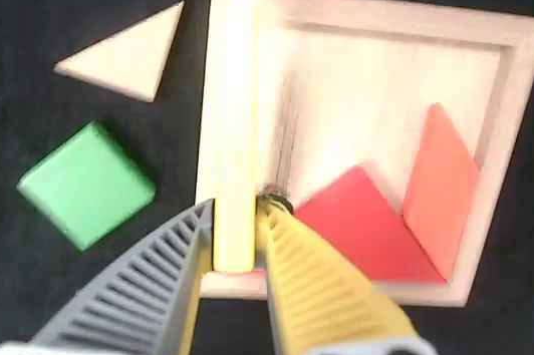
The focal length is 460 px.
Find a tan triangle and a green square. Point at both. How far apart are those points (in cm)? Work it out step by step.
Tan triangle: pixel (122, 60), depth ~ 16.0 cm
Green square: pixel (86, 182), depth ~ 17.2 cm
Difference in the image plane ~ 4.7 cm
Depth difference = 17.2 - 16.0 = 1.2 cm
Total distance = sqrt(difference in the image plane**2 + depth difference**2) = sqrt(4.7**2 + 1.2**2) = 4.9 cm
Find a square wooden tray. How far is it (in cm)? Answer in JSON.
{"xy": [379, 17], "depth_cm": 16.1}
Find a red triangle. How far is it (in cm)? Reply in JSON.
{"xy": [353, 232], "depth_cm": 18.5}
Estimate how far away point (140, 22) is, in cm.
16.0
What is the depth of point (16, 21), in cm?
15.7
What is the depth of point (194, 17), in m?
0.16
